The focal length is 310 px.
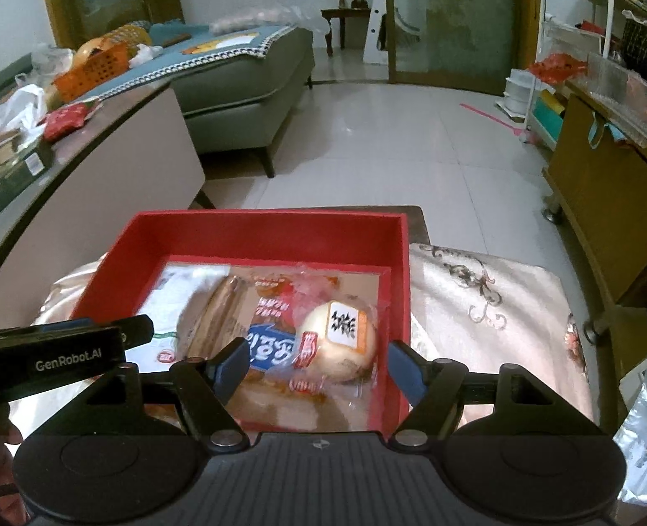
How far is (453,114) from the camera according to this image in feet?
3.837

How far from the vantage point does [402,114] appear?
46.55 inches

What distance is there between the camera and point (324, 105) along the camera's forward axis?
128.8 centimetres

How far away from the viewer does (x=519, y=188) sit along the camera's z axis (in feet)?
2.650

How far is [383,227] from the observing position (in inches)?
10.59

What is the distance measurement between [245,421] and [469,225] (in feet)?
2.292

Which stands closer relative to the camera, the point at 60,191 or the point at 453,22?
the point at 60,191

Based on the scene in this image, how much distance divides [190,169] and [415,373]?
72.6cm

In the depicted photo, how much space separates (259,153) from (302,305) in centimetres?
71.8

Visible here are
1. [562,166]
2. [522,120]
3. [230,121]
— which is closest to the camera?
[562,166]

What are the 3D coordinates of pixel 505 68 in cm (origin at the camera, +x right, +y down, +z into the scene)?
(99.1, -107.4, 124.2)

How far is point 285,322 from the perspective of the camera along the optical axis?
0.815 ft

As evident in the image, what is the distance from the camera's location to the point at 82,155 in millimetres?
355

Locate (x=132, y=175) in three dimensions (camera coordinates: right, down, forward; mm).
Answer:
(-352, -166, 486)

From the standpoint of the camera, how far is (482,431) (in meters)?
0.053

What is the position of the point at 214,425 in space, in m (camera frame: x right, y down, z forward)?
(-0.024, 0.036, 0.059)

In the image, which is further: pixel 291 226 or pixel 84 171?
pixel 84 171

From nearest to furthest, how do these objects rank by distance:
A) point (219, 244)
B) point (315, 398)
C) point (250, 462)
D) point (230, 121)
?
1. point (250, 462)
2. point (315, 398)
3. point (219, 244)
4. point (230, 121)

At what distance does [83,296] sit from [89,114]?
0.489 metres

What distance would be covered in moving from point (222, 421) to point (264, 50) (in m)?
0.771

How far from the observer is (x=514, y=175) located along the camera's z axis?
0.856m

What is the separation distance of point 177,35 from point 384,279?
166.4 cm

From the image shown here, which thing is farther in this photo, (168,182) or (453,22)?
(453,22)
